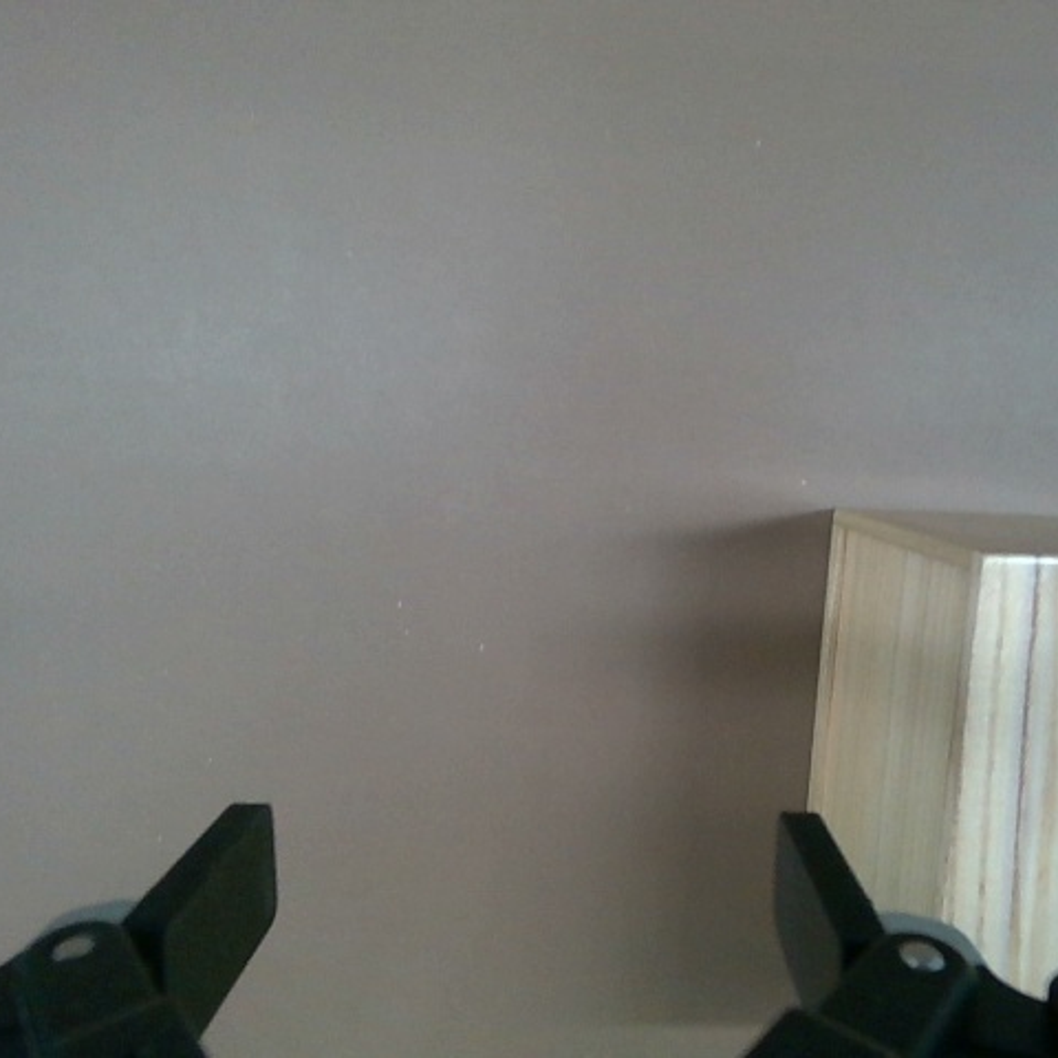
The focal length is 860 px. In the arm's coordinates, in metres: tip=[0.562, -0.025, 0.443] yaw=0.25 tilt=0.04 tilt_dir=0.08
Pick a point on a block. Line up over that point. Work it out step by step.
Block: at (1045, 726)
Spot straight below the gripper: (540, 565)
Gap right in the picture ≈ 0.250 m
Gap up in the picture ≈ -0.059 m
Picture right, in the arm's axes = (cos(yaw), sin(yaw)) = (cos(0.25), sin(0.25)) = (0.969, 0.247)
Picture up, in the arm's axes = (-sin(yaw), cos(yaw)) = (-0.247, 0.969)
Move = gap right · picture right + gap up · picture up = 0.250 · (0.969, 0.247) + (-0.059) · (-0.247, 0.969) = (0.257, 0.005) m
Target = tip + move = (0.562, -0.025) + (0.257, 0.005) = (0.819, -0.020) m
Distance to move = √(0.257² + 0.005²) = 0.257 m
Lined up to begin with (within 0.02 m)? 0.257 ≥ 0.02, so no
